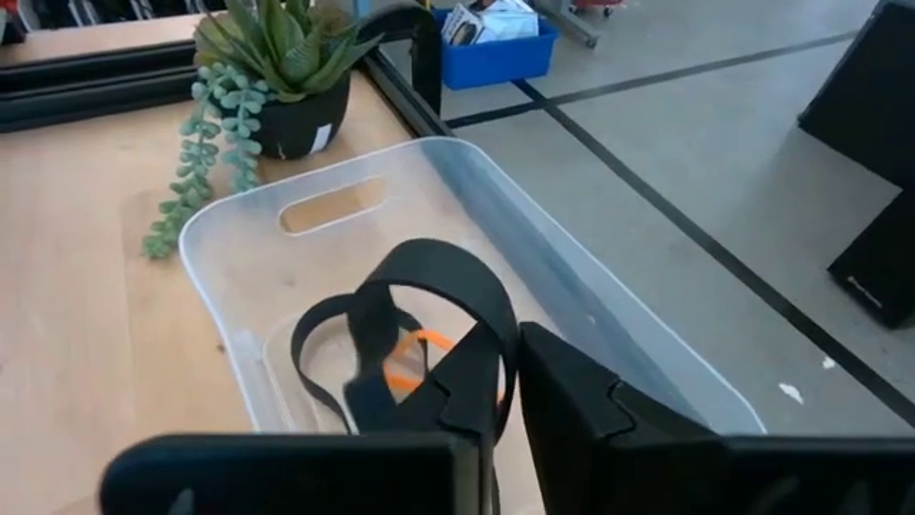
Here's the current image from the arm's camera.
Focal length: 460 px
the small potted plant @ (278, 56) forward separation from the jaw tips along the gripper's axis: 0.203 m
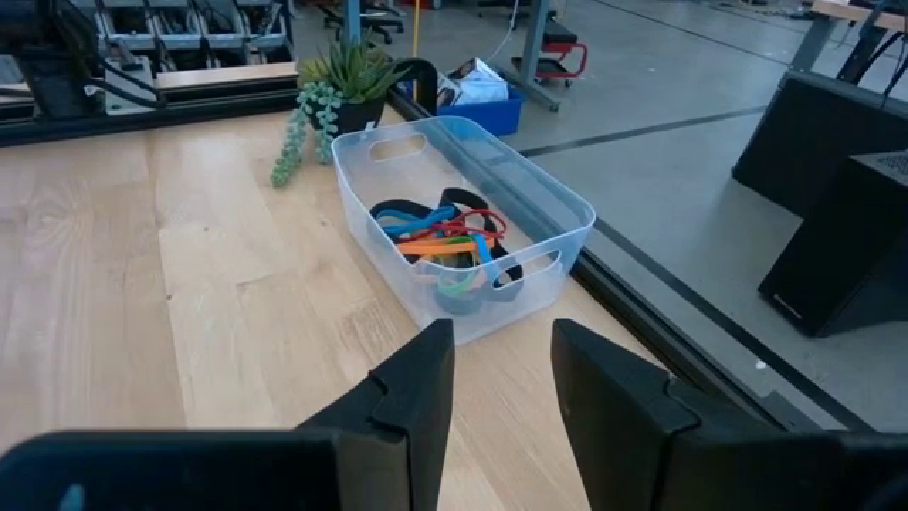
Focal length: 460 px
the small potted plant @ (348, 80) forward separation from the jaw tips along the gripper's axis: 0.426 m
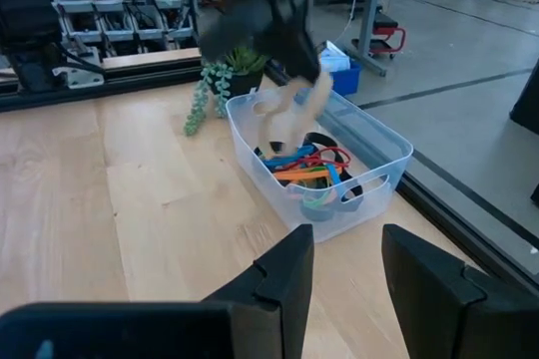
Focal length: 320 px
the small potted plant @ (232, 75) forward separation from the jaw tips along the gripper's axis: 0.419 m
